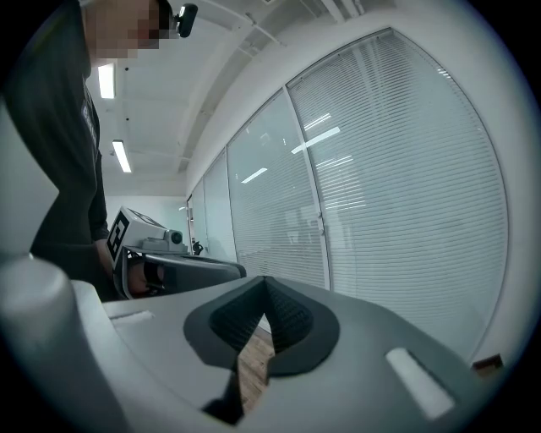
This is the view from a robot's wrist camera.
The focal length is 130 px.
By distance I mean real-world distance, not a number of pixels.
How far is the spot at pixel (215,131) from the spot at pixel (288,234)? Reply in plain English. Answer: Close to 87.2 inches.
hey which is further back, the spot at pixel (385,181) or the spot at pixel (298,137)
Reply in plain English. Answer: The spot at pixel (298,137), by depth.
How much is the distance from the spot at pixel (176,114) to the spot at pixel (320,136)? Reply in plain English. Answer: Estimated: 104.1 inches.
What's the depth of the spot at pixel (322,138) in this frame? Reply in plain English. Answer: About 30.9 inches.
